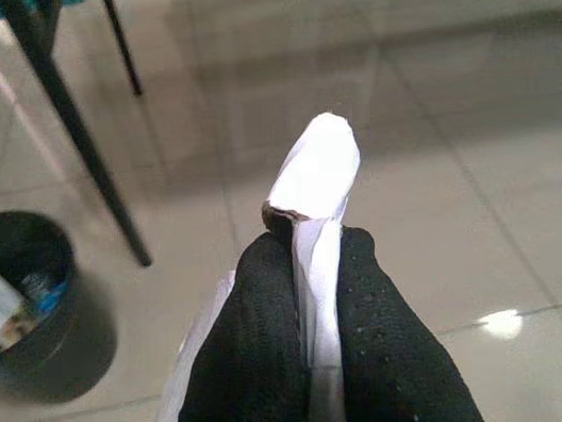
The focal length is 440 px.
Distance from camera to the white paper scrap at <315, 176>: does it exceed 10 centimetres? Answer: No
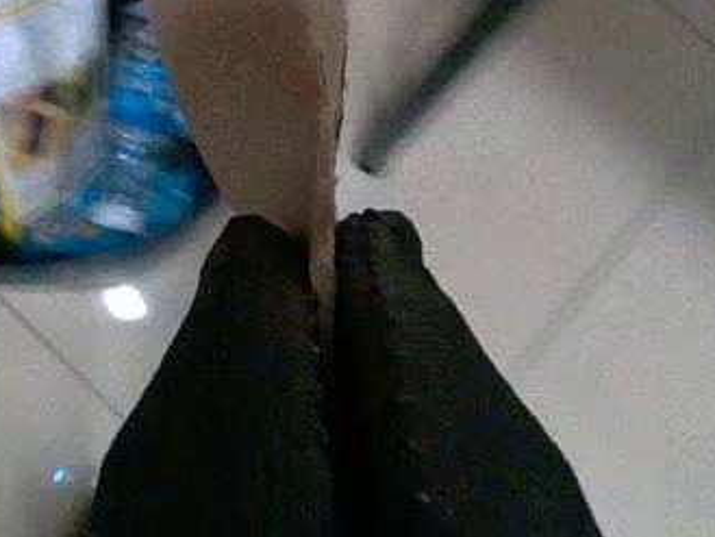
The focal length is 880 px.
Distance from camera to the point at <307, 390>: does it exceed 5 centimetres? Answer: Yes
